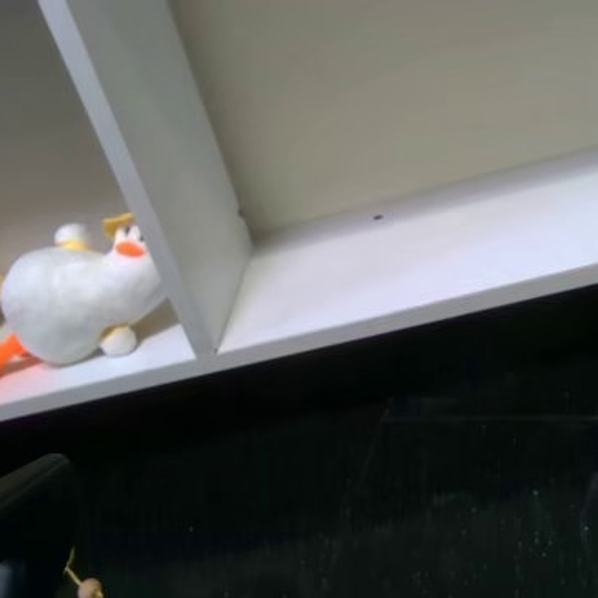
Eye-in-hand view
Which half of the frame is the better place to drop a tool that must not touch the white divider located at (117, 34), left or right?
right
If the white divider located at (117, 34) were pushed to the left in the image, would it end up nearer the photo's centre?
no
